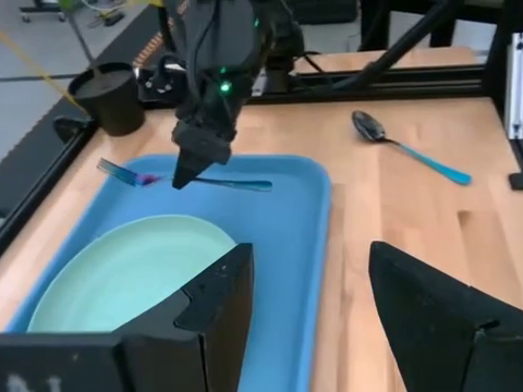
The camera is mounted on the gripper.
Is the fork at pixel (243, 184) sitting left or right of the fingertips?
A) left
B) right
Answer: A) left
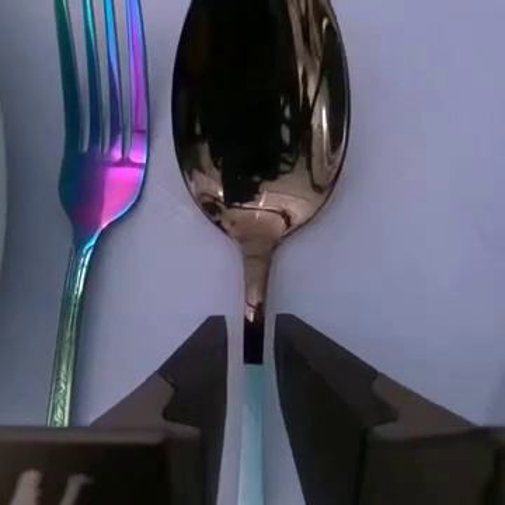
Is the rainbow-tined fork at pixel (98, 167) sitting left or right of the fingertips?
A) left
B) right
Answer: A) left
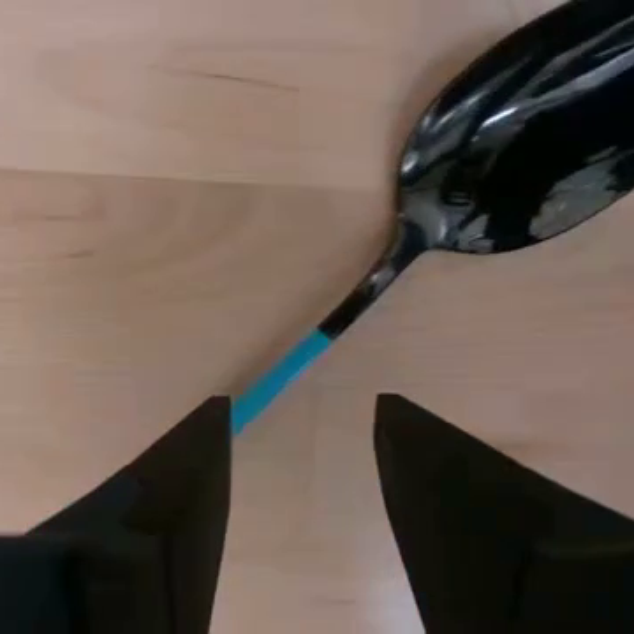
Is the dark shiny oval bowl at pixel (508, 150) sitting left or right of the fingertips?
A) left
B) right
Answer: B) right
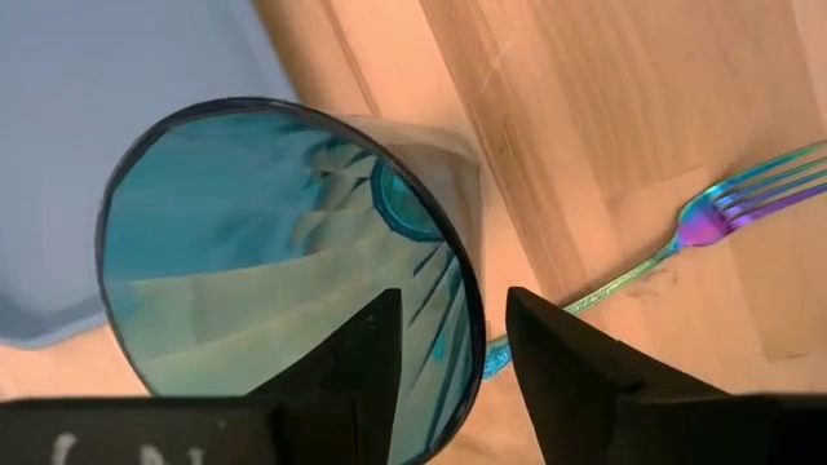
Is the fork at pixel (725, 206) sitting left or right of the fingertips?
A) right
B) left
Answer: A) right
